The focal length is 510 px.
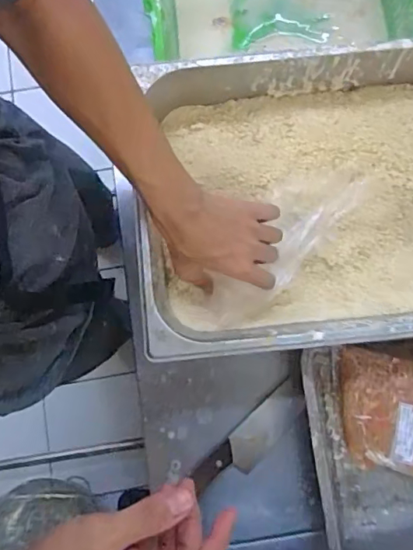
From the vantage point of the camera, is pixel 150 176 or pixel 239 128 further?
pixel 239 128

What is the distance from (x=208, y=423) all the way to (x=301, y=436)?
114mm

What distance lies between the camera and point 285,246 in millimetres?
652

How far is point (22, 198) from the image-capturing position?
1.664 ft

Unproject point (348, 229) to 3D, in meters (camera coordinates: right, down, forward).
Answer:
(0.187, -0.063, 0.667)

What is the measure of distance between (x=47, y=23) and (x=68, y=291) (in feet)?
0.907

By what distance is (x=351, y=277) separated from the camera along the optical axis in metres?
0.658

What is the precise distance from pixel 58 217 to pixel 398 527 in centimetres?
52.6

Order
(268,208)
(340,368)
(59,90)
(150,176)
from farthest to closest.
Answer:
1. (340,368)
2. (268,208)
3. (150,176)
4. (59,90)

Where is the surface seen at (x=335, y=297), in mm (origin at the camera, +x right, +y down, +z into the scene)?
(164, 24, 653)

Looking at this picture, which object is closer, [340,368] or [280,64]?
[280,64]

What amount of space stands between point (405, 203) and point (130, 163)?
39.5cm

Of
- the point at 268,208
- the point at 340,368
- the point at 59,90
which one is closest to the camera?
the point at 59,90

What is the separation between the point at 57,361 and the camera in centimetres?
58.7

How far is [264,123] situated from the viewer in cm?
64.4

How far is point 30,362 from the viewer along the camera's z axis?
1.753 ft

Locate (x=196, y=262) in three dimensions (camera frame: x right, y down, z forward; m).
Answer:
(-0.010, -0.017, 0.544)

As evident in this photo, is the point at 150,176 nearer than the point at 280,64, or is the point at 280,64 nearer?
the point at 150,176

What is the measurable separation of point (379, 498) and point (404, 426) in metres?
0.090

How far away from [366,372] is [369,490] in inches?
5.38

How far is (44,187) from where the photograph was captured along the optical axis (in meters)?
0.546

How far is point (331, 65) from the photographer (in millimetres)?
579

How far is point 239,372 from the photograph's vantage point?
0.676m
